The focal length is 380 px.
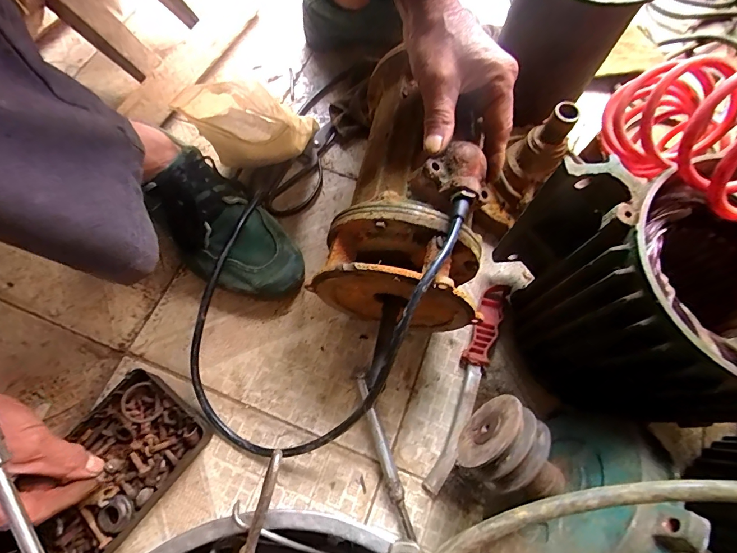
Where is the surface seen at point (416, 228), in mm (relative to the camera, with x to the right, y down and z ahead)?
(40, -40, 313)

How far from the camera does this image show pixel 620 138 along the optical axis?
12.63 inches

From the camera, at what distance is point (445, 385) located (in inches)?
16.21

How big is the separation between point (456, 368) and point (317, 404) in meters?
0.16

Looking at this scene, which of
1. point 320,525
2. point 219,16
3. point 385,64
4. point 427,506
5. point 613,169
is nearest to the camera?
point 320,525

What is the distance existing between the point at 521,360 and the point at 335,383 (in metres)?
0.21

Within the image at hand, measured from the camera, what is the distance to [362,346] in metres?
0.42

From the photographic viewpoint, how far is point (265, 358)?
0.41 m

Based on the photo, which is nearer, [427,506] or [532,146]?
[427,506]

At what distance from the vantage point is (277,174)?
1.586 ft

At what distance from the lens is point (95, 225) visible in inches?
9.60

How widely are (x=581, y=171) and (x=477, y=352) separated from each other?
0.21 meters

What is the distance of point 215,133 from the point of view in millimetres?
382

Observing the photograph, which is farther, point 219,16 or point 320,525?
point 219,16

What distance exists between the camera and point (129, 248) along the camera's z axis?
0.897ft

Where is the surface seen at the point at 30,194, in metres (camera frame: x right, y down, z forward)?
(-0.182, -0.044, 0.204)

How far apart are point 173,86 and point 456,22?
15.96 inches

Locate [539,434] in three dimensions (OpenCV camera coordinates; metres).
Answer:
(0.130, 0.121, 0.289)

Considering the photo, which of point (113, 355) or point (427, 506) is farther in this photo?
point (113, 355)

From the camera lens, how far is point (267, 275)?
0.41 m

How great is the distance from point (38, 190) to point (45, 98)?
0.236ft

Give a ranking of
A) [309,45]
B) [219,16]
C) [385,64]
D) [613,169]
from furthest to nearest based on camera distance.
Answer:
[219,16] > [309,45] > [385,64] > [613,169]

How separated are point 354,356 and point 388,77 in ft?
1.01
